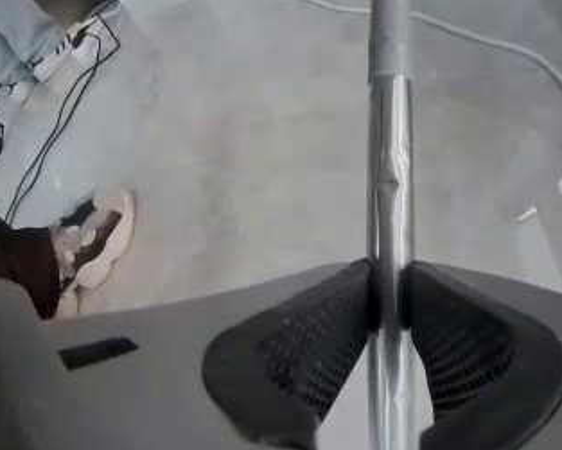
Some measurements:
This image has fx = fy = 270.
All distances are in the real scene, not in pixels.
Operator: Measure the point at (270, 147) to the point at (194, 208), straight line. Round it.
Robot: ~12 centimetres.
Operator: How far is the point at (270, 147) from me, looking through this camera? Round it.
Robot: ~32 centimetres.
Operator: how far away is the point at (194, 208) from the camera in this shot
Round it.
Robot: ~35 centimetres.
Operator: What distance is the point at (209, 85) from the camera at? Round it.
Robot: ~41 centimetres.
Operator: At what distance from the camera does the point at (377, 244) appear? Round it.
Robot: ~11 centimetres.
